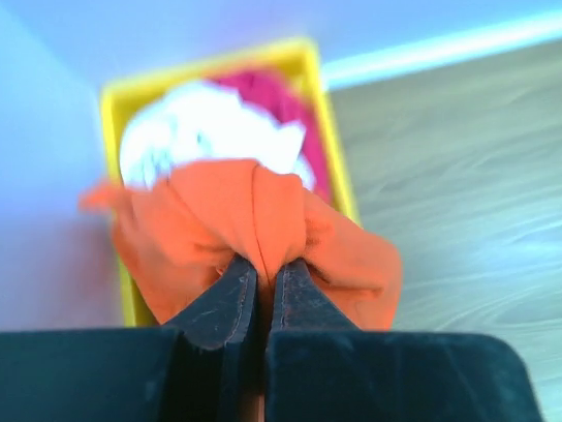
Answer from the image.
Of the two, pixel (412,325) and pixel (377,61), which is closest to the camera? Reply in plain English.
Looking at pixel (412,325) and pixel (377,61), what sits nearer the lens is pixel (412,325).

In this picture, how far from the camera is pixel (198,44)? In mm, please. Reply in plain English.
The depth of pixel (198,44) is 419 millimeters.

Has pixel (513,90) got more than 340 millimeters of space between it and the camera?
Yes.

